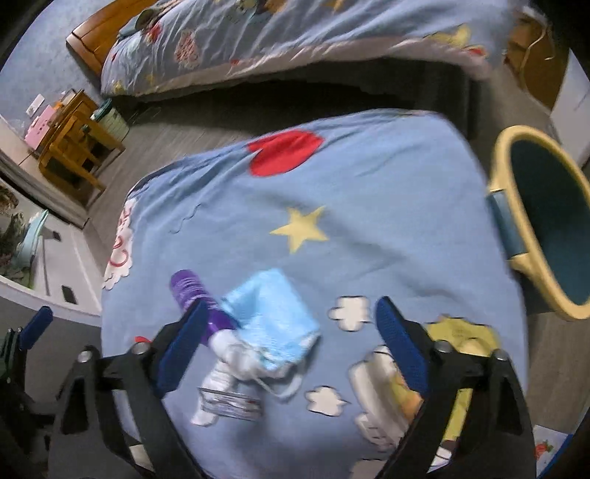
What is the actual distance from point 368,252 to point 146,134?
1228 mm

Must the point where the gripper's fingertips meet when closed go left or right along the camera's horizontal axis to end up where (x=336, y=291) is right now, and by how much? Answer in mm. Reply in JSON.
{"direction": "right", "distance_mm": 36}

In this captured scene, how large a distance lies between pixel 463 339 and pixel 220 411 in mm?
216

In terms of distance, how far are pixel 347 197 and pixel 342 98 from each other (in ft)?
1.836

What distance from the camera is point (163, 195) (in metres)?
0.272

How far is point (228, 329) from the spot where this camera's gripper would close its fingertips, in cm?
5.9

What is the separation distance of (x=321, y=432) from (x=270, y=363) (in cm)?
8.3

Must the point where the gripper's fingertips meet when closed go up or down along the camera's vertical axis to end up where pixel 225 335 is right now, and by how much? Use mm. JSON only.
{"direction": "down", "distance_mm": 30}

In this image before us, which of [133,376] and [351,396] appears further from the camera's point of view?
[351,396]

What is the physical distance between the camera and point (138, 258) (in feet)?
0.835

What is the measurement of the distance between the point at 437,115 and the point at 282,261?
275mm

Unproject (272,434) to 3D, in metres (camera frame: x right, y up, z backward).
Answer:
(-0.017, -0.170, -0.145)

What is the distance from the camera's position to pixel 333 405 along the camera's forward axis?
14.6 cm

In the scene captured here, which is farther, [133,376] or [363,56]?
[363,56]

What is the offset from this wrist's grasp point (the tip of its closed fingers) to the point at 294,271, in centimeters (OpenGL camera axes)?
(0.1, 1.0, -7.1)

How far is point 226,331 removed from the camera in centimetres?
14.9

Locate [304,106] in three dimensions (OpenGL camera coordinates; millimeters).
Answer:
(37, 423, -618)

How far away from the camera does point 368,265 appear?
18.4 centimetres

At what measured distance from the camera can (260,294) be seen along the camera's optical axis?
0.527 feet

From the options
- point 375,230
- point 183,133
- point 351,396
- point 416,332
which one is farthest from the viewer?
point 183,133

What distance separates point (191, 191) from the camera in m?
0.265

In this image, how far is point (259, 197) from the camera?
23.6 centimetres

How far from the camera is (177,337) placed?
0.251 feet

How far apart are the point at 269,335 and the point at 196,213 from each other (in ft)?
0.572

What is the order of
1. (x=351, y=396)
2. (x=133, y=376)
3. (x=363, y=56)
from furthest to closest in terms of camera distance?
(x=363, y=56) → (x=351, y=396) → (x=133, y=376)

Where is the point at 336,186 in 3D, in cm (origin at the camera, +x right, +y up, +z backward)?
(4.4, 5.4, -21.8)
